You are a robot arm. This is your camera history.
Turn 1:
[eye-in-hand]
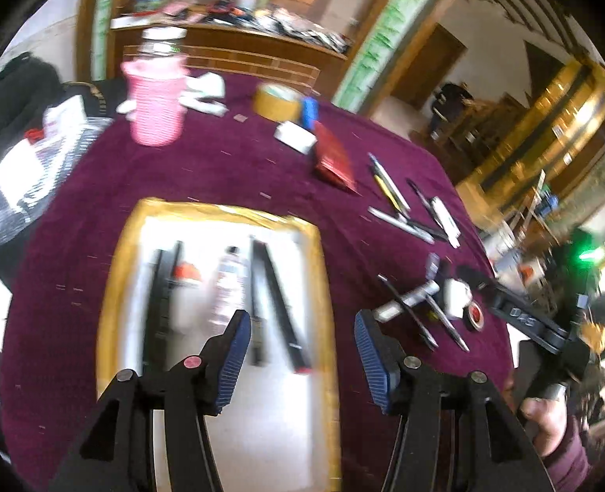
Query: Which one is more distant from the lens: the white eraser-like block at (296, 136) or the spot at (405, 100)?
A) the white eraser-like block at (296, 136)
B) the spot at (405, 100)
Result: B
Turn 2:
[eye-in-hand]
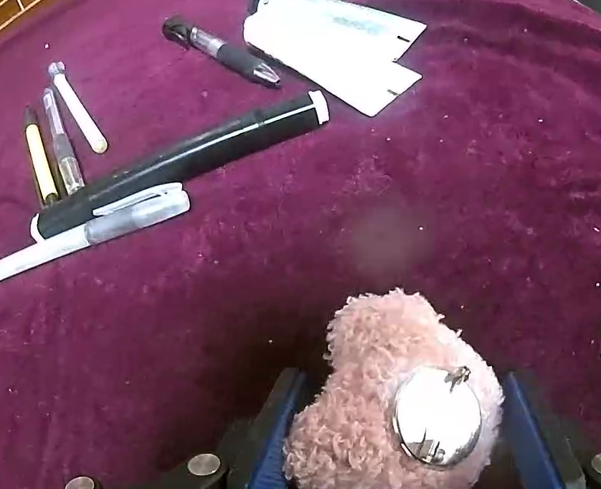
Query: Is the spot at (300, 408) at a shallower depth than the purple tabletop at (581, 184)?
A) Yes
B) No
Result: A
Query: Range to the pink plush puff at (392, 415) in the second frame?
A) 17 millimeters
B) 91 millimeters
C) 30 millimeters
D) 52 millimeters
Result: B
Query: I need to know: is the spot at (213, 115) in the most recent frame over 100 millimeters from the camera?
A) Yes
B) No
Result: A
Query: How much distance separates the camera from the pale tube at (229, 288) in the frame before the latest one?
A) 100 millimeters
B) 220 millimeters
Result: B
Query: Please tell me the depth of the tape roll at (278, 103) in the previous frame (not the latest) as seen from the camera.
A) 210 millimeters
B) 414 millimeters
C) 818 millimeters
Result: B
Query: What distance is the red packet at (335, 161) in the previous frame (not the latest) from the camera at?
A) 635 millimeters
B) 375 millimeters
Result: B
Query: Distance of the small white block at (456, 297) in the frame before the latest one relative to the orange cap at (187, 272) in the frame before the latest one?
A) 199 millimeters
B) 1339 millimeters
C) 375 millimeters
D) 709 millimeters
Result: C
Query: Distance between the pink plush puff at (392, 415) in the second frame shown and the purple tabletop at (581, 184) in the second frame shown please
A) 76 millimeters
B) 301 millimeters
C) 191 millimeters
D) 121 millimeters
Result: D
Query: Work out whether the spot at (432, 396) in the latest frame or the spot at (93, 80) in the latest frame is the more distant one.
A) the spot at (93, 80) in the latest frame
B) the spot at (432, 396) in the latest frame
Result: A
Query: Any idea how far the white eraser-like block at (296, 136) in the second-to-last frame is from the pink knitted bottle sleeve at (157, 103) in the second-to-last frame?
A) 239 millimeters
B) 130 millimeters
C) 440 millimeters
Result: A
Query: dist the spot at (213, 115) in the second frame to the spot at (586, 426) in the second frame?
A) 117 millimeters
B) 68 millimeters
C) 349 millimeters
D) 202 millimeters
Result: D
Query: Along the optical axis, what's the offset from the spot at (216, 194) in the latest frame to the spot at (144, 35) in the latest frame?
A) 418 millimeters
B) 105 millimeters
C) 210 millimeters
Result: B
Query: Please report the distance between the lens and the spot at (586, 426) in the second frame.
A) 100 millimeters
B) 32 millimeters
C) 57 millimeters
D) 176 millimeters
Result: A
